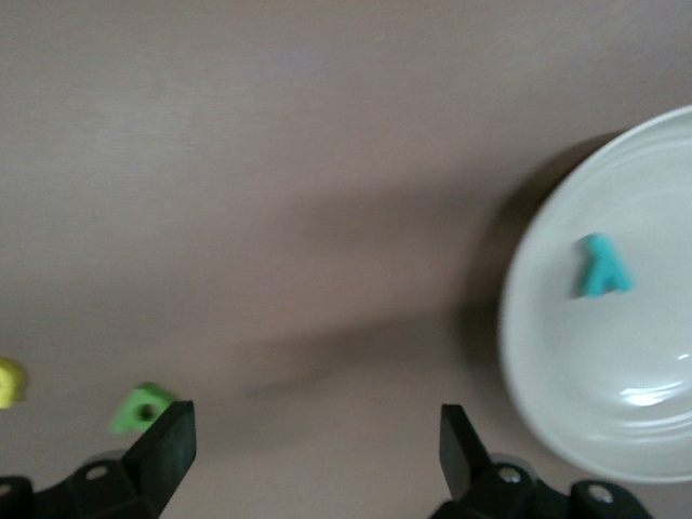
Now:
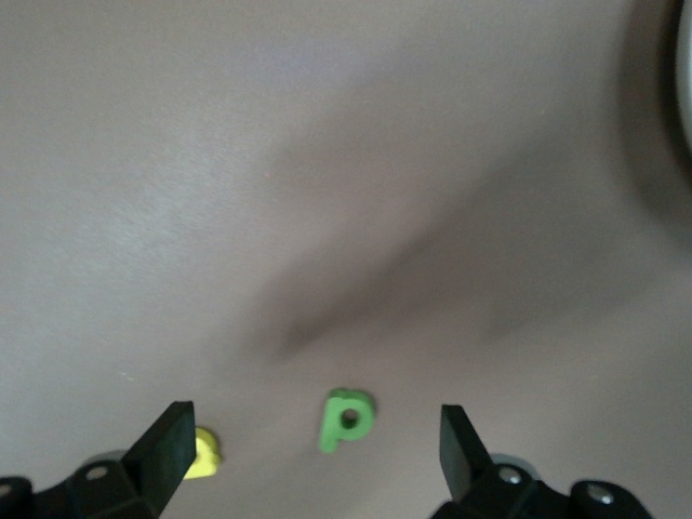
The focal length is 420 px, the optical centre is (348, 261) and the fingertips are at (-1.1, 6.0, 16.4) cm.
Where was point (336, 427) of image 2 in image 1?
[129, 415]
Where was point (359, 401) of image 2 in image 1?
[159, 402]
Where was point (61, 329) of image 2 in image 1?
out of view
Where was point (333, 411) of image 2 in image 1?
[135, 400]
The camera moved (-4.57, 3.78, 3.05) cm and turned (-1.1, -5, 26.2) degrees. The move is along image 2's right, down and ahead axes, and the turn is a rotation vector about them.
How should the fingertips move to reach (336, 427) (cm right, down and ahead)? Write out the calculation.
Same point in image 1: (129, 415)
Lens distortion: small
With the camera's turn undone = (129, 415) rotated by (1.1, 5, -26.2) degrees = (258, 471)
Parallax in x = 258 - 336 = -78 px
Pixels from centre = 258 - 348 = -90 px
Depth = (focal length × move right - pixels from centre × move ahead) / parallax = (420 × (-4.57) - (-90) × 3.05) / (-78) = (-1919.4 - (-274.5)) / (-78) = -1644.9 / (-78) = 21.1 cm
Right of the camera = (x - centre x) × depth / focal length = (336 - 348) × 21.1 / 420 = -0.6 cm
Down from the camera = (y - centre y) × depth / focal length = (427 - 261) × 21.1 / 420 = 8.3 cm
Offset = (right, down, depth) - fingertips = (-0.6, 8.3, 21.1) - (-1.1, 6.0, 16.4) = (0.5, 2.3, 4.7) cm
Would the fingertips close on that exact spot? no
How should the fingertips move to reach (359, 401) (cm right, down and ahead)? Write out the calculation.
Same point in image 1: (159, 402)
Lens distortion: small
With the camera's turn undone = (159, 402) rotated by (1.1, 5, -26.2) degrees = (277, 448)
Parallax in x = 277 - 359 = -82 px
Pixels from centre = 277 - 348 = -71 px
Depth = (focal length × move right - pixels from centre × move ahead) / parallax = (420 × (-4.57) - (-71) × 3.05) / (-82) = (-1919.4 - (-216.55)) / (-82) = -1702.85 / (-82) = 20.8 cm
Right of the camera = (x - centre x) × depth / focal length = (359 - 348) × 20.8 / 420 = 0.5 cm
Down from the camera = (y - centre y) × depth / focal length = (401 - 261) × 20.8 / 420 = 6.9 cm
Offset = (right, down, depth) - fingertips = (0.5, 6.9, 20.8) - (-1.1, 6.0, 16.4) = (1.6, 0.9, 4.4) cm
Would the fingertips close on that exact spot? no
